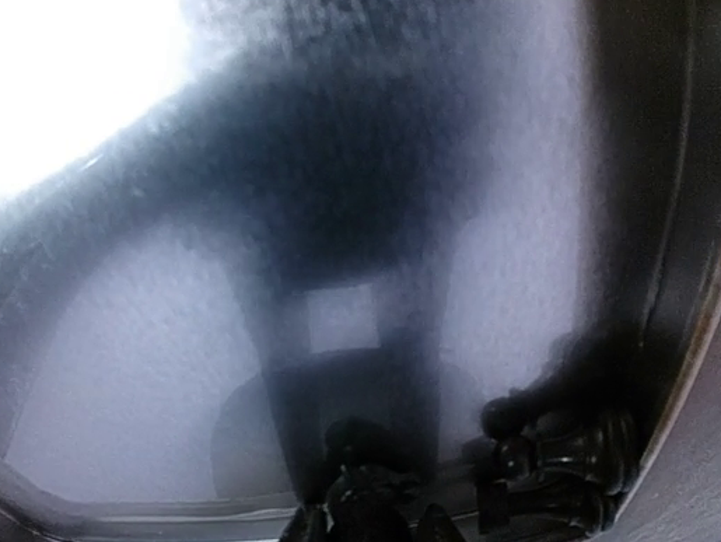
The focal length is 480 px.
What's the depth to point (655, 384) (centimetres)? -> ~5.8 cm
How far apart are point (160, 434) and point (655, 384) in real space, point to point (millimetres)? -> ~79 mm
